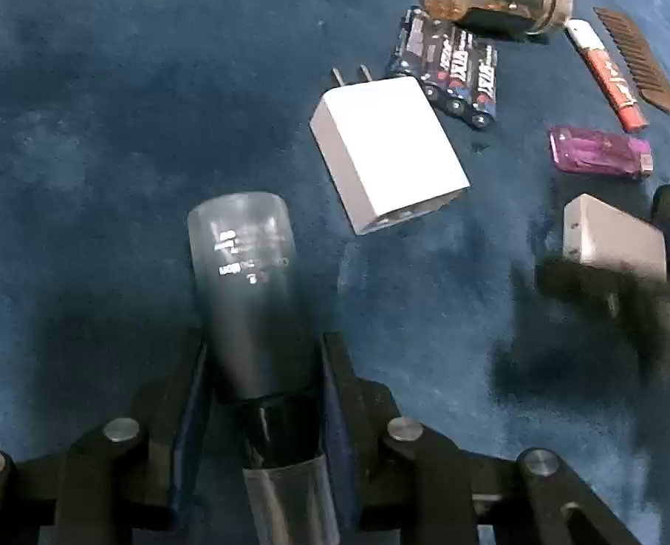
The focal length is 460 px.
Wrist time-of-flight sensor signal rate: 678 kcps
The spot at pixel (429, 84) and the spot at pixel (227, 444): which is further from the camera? the spot at pixel (429, 84)
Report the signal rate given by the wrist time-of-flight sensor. The wrist time-of-flight sensor reports a signal rate of 678 kcps.
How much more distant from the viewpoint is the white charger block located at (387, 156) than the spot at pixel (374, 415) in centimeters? 6 cm
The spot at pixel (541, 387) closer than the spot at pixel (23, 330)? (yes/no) no
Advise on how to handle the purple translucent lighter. Grip gently, keep away from heat
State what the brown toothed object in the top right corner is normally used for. Combing hair
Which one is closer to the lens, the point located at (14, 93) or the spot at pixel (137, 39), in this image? the point located at (14, 93)
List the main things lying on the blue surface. Bottle, chargers, batteries, glue stick, lighter, comb, jar
